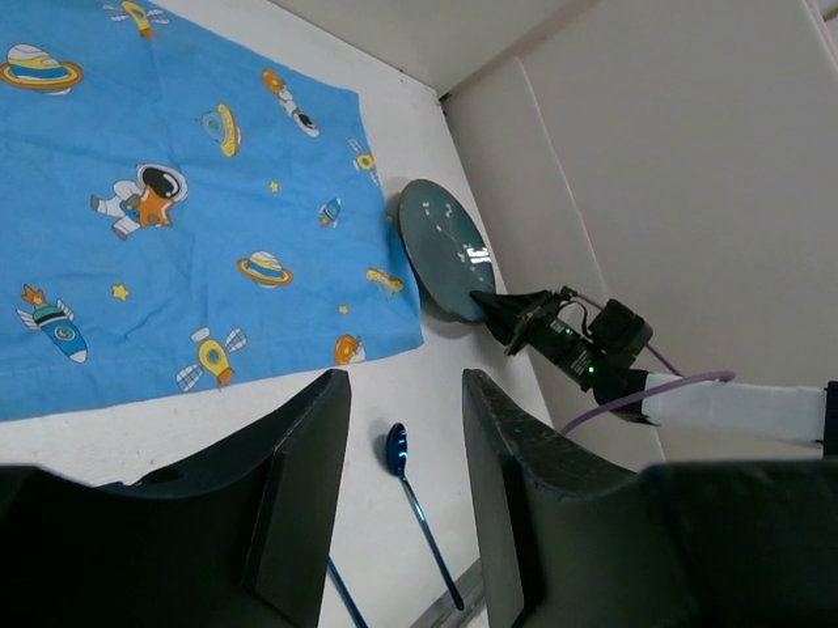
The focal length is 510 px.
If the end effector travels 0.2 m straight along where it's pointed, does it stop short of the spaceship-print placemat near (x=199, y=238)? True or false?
True.

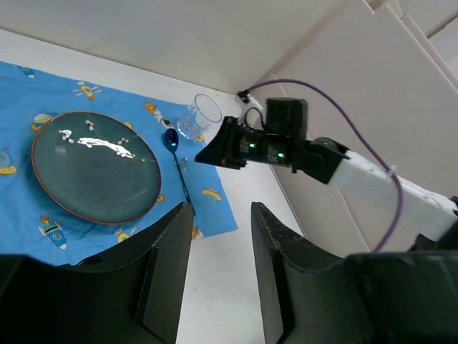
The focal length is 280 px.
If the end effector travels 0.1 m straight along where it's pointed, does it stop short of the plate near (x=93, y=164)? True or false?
True.

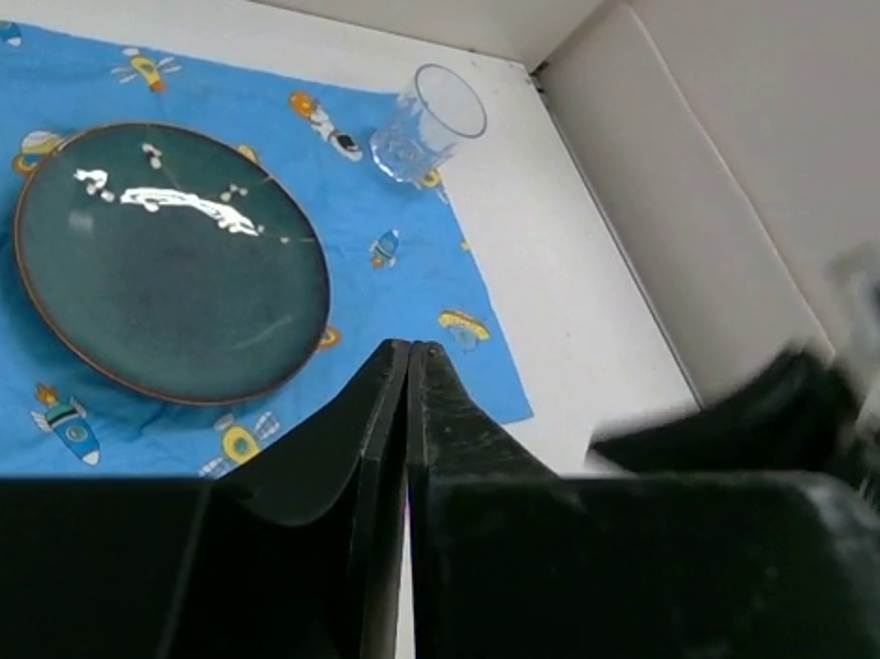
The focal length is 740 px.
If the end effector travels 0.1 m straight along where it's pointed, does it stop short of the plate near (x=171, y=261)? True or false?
True.

